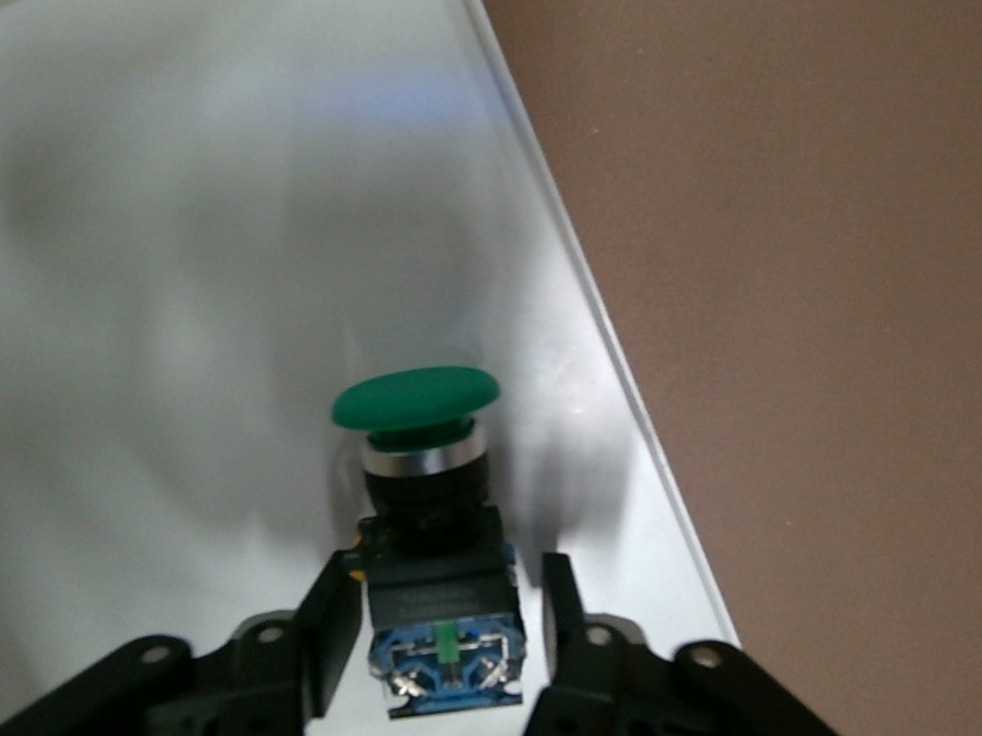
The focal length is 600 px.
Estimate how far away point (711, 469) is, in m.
0.236
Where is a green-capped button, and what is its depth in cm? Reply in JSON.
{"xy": [421, 407], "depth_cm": 13.3}
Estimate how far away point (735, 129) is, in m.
0.218
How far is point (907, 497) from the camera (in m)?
0.242
